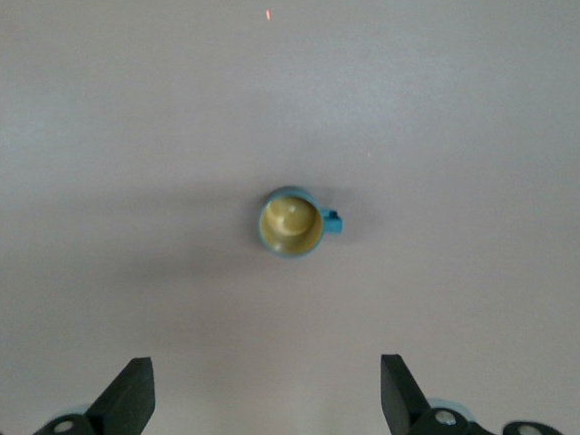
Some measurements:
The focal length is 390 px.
Work out how far pixel [224, 8] is from the camera's viewpoint.
1) 743 mm
2) 511 mm
3) 1082 mm
2
Work out how far pixel [406, 406] is from the camera's viewpoint.
1) 113 mm
2) 239 mm
3) 503 mm
4) 1060 mm
1
Work out how far pixel [232, 71] is from the camera's viewpoint.
1) 527 mm
2) 1093 mm
1
Work out how far pixel [377, 168] is from the camera's viewpoint.
1) 200 mm
2) 549 mm
3) 331 mm
2
Work out how far pixel [564, 171] is from the camera's viewpoint.
1) 541 mm
2) 341 mm
3) 215 mm
4) 135 mm
1
Work out how far pixel [562, 192] is from the camera's viewpoint.
1) 547 mm
2) 153 mm
3) 289 mm
4) 1036 mm
1
Camera-to-pixel [299, 286] range?
1) 591 mm
2) 967 mm
3) 361 mm
1
